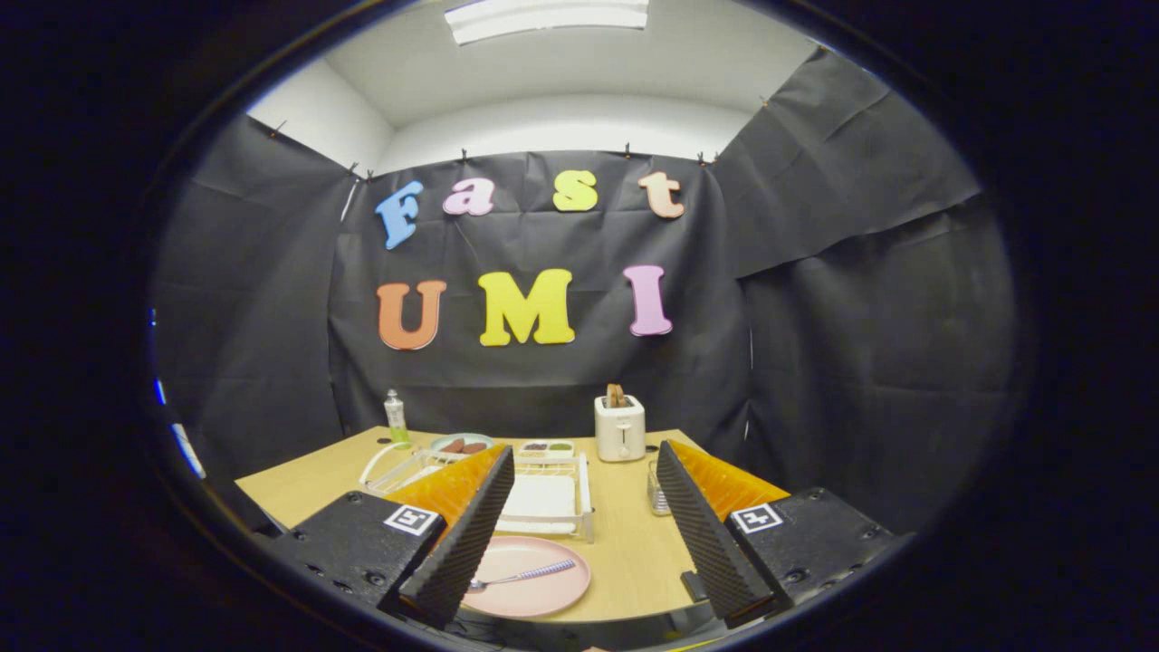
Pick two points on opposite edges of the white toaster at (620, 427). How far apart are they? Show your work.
Physical span ≈ 12.2 cm
Edges: (595, 429), (644, 427)
Span in pixels = √((644 − 595)² + (429 − 427)²) = 49 px
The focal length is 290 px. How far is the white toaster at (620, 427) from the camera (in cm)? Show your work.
Distance = focal length × physical span ÷ span in pixels = 290 × 12.2 ÷ 49 = 72.2 cm
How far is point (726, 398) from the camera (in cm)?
101.2
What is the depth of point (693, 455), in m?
0.12
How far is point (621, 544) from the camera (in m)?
0.33
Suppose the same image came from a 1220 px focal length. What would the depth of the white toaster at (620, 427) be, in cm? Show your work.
Distance = focal length × physical span ÷ span in pixels = 1220 × 12.2 ÷ 49 = 303.8 cm
